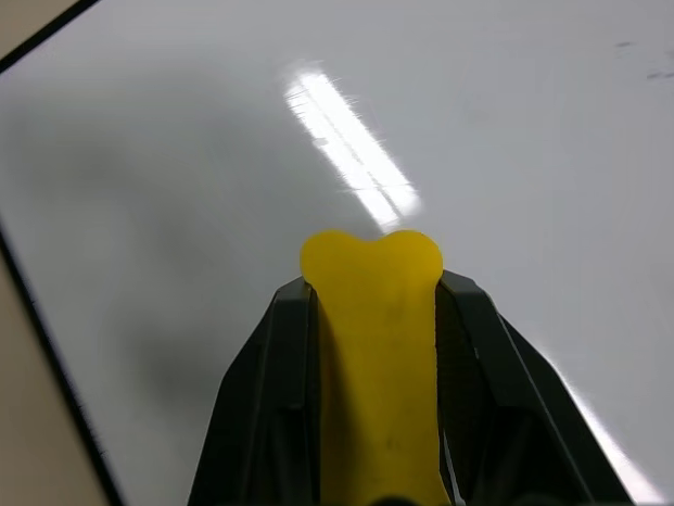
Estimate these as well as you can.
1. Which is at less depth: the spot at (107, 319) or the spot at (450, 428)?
The spot at (450, 428) is nearer the lens.
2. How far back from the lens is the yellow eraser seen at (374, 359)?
Looks like 8 cm.
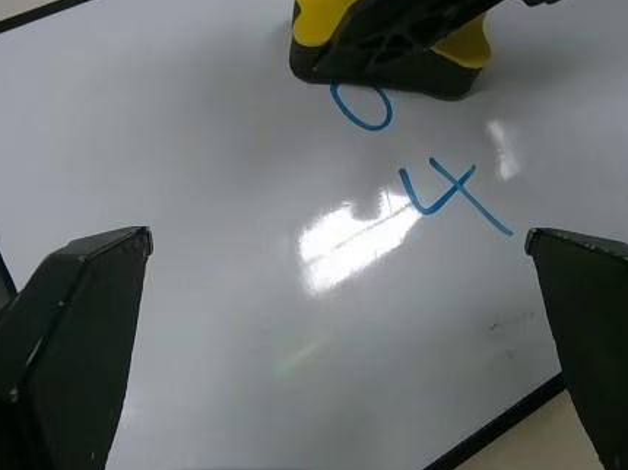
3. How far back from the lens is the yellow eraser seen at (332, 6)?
Looks like 19 cm.
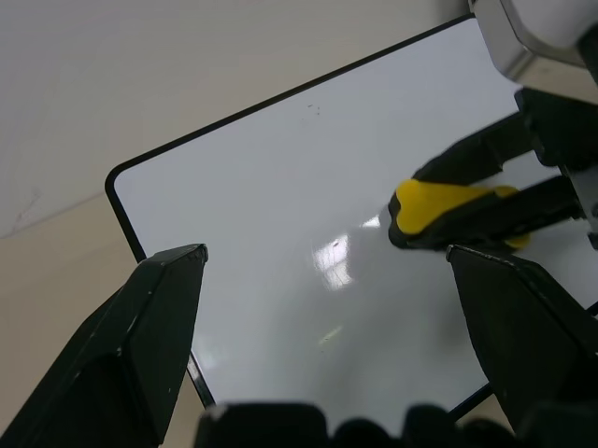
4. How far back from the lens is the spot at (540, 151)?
Looks like 14 cm.
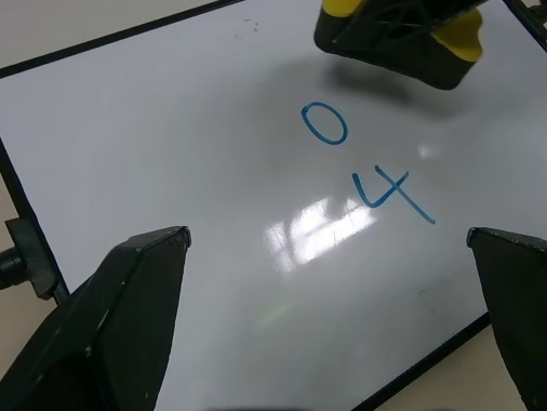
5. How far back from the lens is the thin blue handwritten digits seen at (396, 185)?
Looks like 20 cm.
